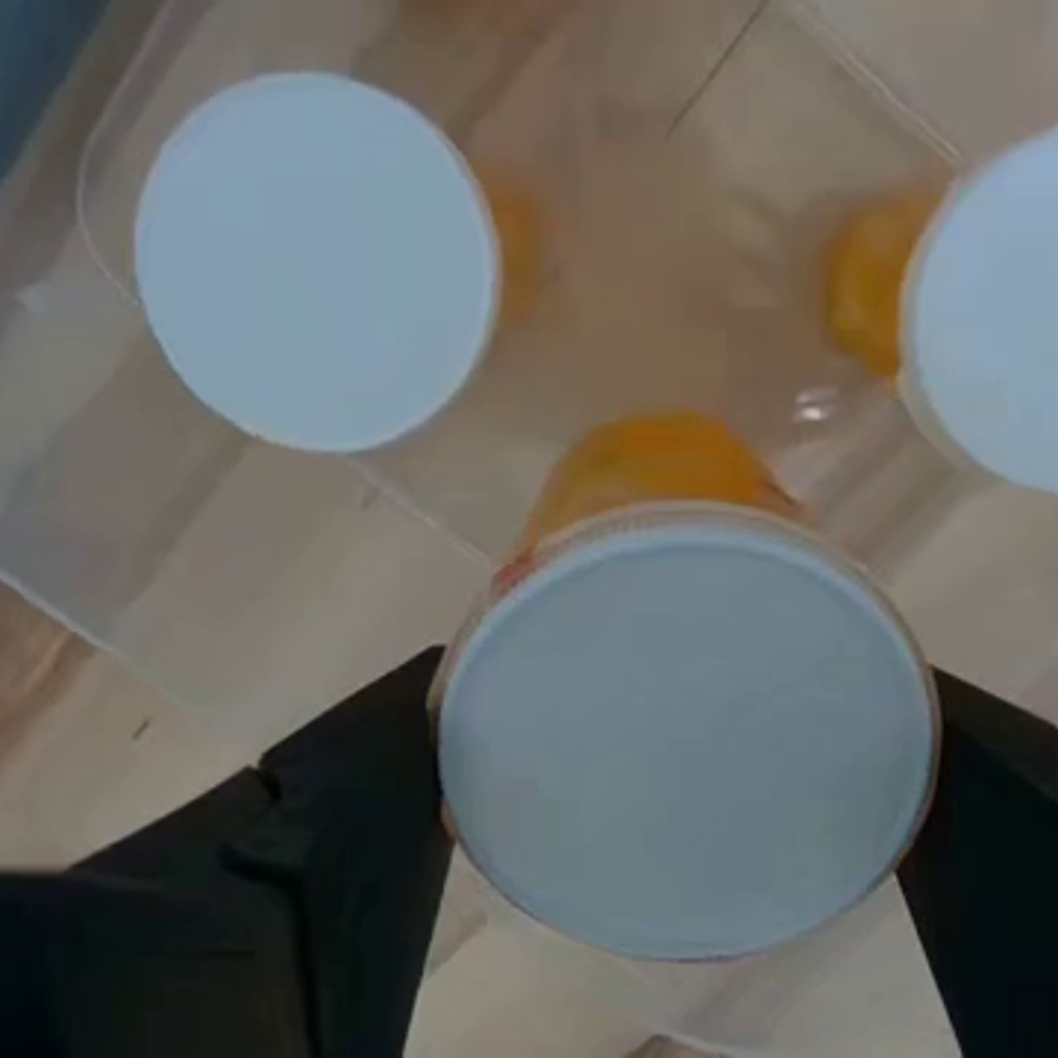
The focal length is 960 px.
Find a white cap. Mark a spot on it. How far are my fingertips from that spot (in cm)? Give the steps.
Where the fingertips would meet: pixel (680, 705), depth ≈ 11.0 cm
White cap: pixel (680, 730), depth ≈ 7.7 cm
Ahead = object depth - fingertip depth = 7.7 - 11.0 = -3.3 cm
Right of the fingertips ≈ -0.3 cm
Down from the fingertips ≈ -0.4 cm
Total distance = √(ahead² + right² + down²) = √((-3.3)² + (-0.3)² + (-0.4)²) = 3.3 cm
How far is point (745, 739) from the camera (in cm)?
7.7
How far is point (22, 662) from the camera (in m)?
0.212
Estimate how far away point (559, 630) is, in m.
0.075
